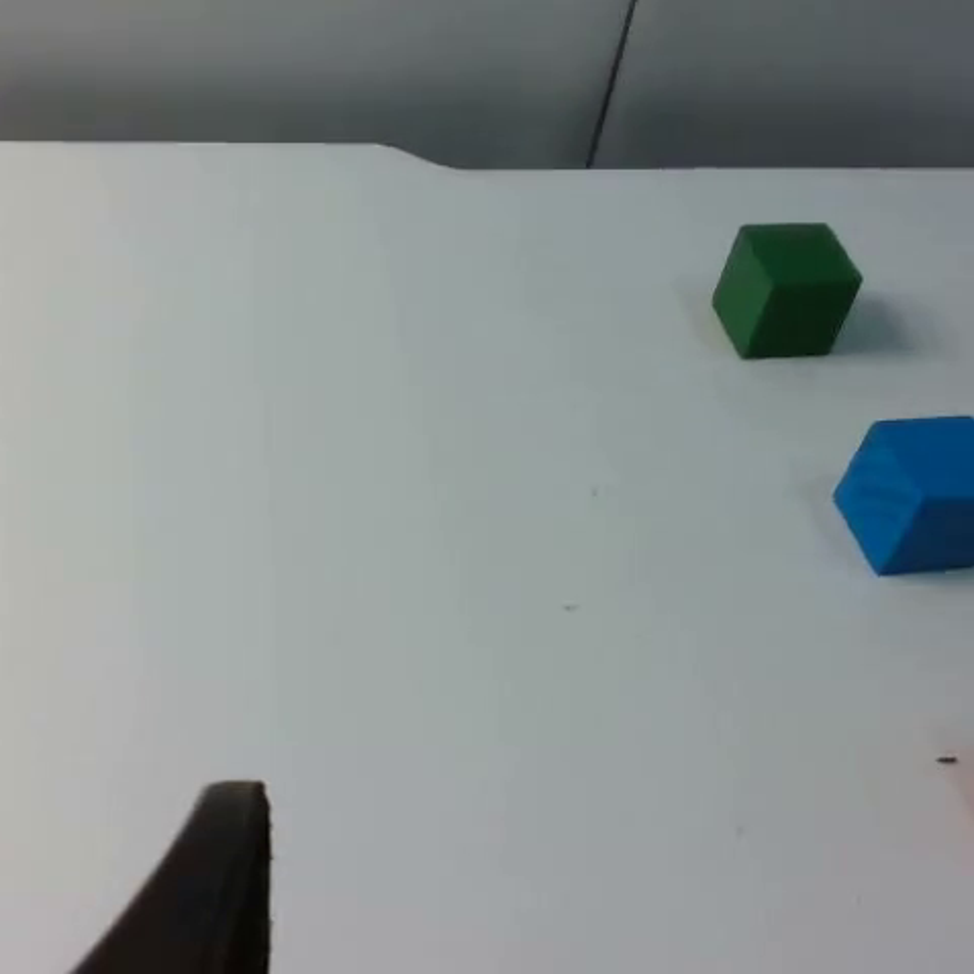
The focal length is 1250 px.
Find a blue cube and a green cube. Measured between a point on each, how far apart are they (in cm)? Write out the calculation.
Blue cube: pixel (915, 495), depth ≈ 53.9 cm
Green cube: pixel (789, 290), depth ≈ 63.6 cm
Difference in the image plane ≈ 10.6 cm
Depth difference = 63.6 - 53.9 = 9.7 cm
Straight-line distance = √(difference in the image plane² + depth difference²) = √(10.6² + 9.7²) = 14.4 cm
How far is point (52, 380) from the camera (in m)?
0.619
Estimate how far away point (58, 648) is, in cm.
51.1
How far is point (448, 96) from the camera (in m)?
0.816
